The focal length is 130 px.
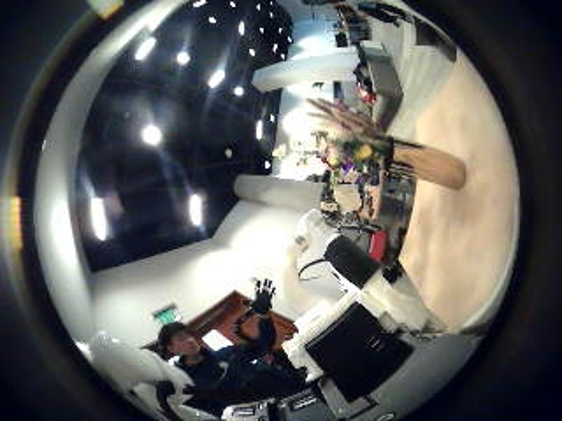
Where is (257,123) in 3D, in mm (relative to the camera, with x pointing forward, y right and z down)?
(3803, -638, -2679)

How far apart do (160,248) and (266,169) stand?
371.6 centimetres

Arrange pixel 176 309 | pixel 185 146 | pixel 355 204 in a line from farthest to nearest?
1. pixel 185 146
2. pixel 176 309
3. pixel 355 204

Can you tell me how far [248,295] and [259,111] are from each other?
4906 millimetres

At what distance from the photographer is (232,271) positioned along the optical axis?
6.939 feet

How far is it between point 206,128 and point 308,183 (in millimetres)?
2656

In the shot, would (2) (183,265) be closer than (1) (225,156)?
Yes

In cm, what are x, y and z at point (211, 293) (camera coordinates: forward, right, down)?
(151.3, -90.4, 119.5)

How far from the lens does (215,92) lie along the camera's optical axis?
2403 mm

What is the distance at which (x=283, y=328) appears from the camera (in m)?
1.217

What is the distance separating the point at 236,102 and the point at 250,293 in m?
4.466

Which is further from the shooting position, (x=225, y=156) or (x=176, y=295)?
(x=225, y=156)

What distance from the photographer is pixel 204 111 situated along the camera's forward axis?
7.895 ft

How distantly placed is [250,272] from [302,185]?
1.922m

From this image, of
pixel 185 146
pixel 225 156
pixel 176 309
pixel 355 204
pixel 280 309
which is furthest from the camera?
pixel 225 156

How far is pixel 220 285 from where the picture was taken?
1.729 m

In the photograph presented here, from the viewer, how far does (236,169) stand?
3703 millimetres

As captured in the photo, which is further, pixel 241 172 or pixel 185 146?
pixel 241 172

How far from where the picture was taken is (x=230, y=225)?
327.7cm

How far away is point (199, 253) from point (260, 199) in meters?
1.834

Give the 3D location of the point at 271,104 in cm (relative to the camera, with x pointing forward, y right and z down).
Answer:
(384.9, -20.3, -353.7)

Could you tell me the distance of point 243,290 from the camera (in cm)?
172.1

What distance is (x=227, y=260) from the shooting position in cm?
242.2
